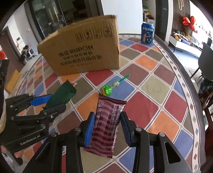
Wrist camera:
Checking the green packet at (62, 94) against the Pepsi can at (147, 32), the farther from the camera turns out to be the Pepsi can.
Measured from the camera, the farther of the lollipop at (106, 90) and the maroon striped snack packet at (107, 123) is the lollipop.
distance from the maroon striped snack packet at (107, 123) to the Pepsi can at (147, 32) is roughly 15.2 inches
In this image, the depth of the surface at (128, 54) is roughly 11.0 inches.
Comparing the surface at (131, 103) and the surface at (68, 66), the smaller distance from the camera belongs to the surface at (131, 103).
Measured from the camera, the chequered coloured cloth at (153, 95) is 7.0 inches away.
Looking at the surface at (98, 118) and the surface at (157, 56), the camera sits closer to the surface at (98, 118).
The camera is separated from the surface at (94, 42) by 6.4 inches.
